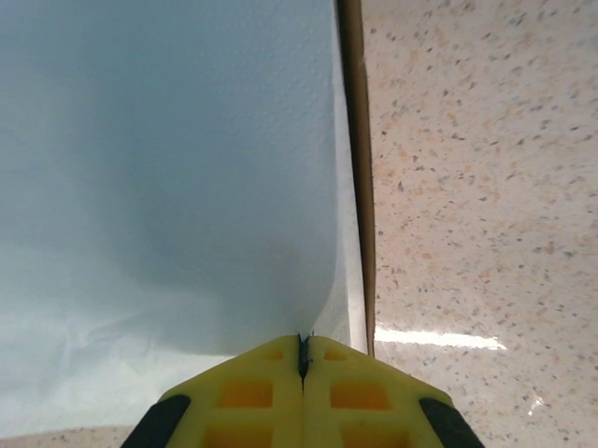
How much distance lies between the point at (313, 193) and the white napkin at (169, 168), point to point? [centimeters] 5.6 centimeters
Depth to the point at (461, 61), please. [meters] 0.134 meters
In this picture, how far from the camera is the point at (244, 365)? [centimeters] 7.3 centimeters
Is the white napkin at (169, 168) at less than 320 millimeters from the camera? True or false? true
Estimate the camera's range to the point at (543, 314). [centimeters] 16.8 centimeters
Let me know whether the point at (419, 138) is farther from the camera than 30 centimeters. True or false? false
